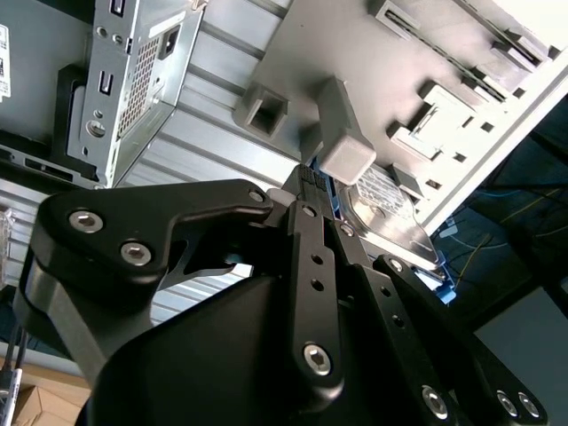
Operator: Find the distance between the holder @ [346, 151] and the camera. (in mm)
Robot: 218
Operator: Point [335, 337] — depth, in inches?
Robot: 2.8
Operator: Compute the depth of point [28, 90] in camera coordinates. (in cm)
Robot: 18.6
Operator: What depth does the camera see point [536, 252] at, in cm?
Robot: 153.7
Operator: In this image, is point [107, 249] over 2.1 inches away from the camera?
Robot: Yes
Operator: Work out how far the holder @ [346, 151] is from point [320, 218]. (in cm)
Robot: 10.6
